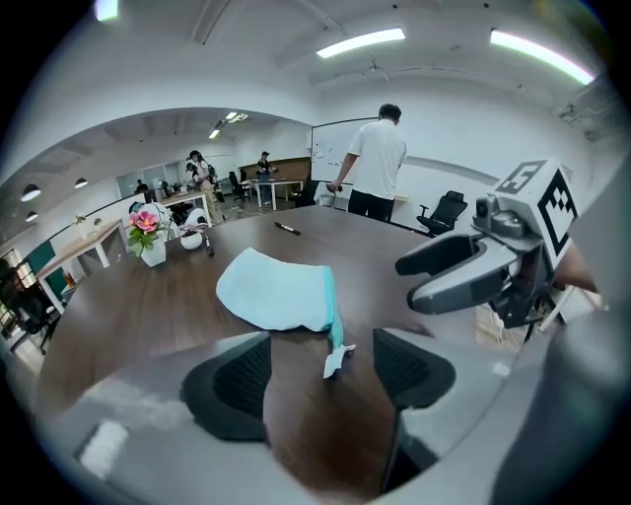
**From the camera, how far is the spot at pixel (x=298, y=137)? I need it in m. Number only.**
3.104

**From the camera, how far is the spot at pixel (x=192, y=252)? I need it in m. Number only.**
0.343

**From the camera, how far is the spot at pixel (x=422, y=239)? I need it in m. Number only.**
0.492

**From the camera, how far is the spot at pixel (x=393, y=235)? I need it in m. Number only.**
0.503

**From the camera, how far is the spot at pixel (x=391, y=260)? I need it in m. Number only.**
0.349

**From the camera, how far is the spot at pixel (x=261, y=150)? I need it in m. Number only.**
3.945

